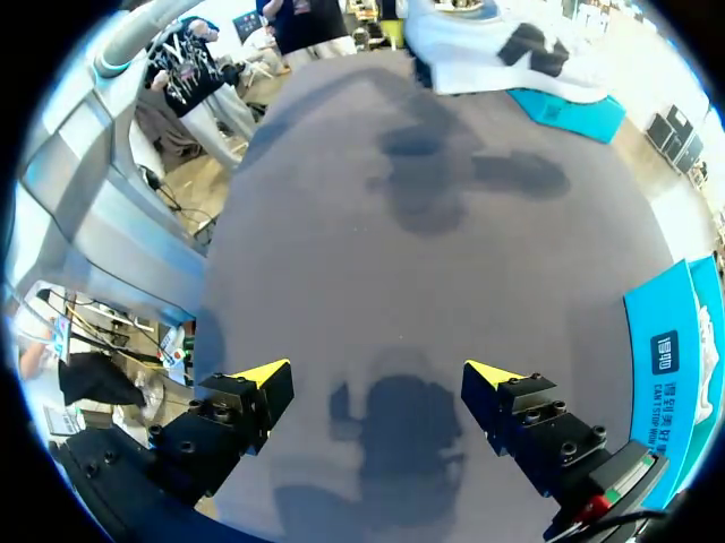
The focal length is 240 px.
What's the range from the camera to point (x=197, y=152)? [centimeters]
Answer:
roughly 176.4 cm
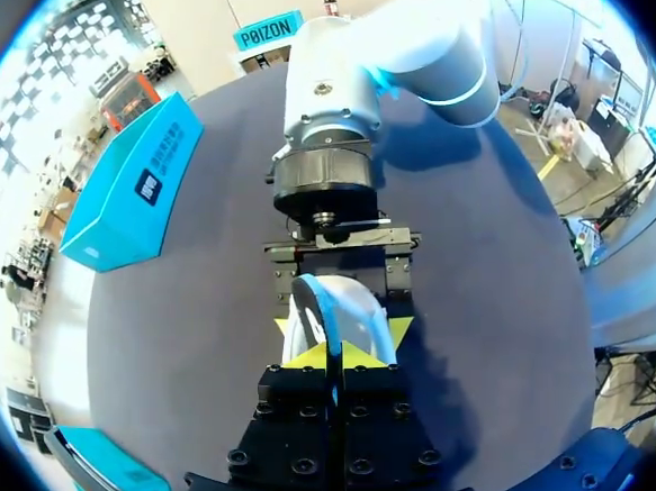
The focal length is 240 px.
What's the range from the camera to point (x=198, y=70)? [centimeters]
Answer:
roughly 161.5 cm
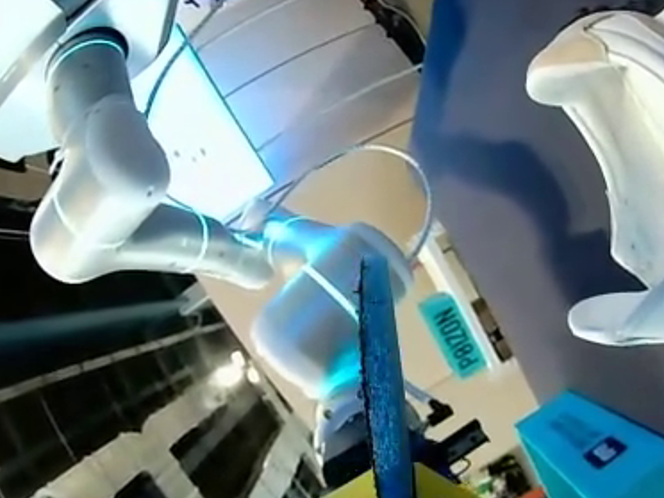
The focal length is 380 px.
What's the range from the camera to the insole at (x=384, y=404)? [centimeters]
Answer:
roughly 7.4 cm
